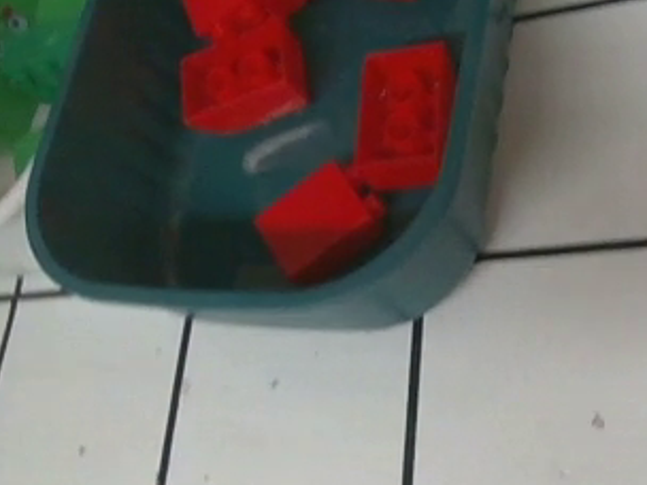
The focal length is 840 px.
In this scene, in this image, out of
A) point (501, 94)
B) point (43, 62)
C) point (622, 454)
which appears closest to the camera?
point (622, 454)

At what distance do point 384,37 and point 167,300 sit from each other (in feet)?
0.49

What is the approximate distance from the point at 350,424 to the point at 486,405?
0.163 feet

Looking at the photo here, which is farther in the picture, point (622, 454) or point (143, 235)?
point (143, 235)

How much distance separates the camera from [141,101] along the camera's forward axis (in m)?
0.35

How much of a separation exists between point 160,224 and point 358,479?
0.448 feet

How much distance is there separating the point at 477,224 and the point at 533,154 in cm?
4.1

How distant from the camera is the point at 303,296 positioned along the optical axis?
24.1 cm

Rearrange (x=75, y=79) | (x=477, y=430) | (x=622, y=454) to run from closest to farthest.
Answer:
1. (x=622, y=454)
2. (x=477, y=430)
3. (x=75, y=79)

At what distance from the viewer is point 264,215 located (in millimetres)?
321

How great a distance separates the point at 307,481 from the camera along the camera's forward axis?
0.29 metres

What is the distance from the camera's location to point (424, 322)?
0.29 meters

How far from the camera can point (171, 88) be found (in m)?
0.37

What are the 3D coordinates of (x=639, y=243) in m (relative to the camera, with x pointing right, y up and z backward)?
(0.104, 0.000, -0.268)

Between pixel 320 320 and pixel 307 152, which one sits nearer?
pixel 320 320

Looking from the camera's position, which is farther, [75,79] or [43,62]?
[43,62]

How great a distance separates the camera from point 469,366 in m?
0.28

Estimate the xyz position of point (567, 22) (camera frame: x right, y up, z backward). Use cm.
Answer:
(9.3, 8.4, -31.4)

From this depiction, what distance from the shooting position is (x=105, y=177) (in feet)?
1.10

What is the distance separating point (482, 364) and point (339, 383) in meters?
0.05

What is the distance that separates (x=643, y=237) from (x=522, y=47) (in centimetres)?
9.4

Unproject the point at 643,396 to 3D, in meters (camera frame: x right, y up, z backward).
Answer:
(0.098, -0.047, -0.249)

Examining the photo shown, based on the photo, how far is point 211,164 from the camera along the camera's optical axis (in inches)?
14.18
